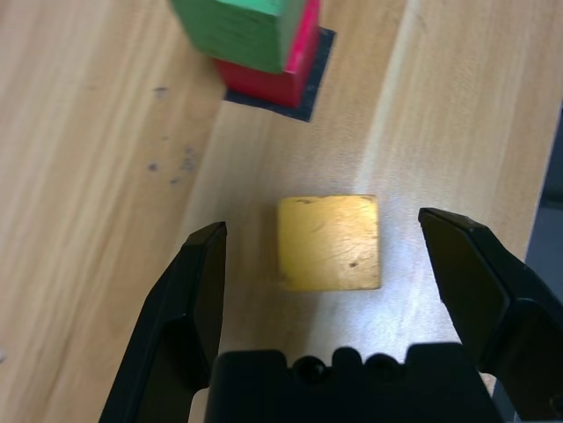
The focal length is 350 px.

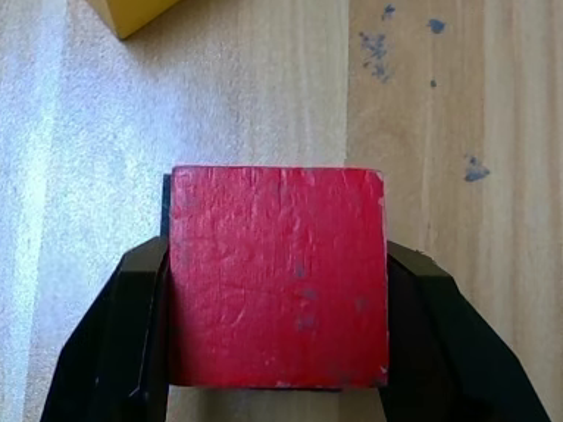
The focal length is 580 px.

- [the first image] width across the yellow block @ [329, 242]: 4.2cm.
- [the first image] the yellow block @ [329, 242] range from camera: 14.3cm.
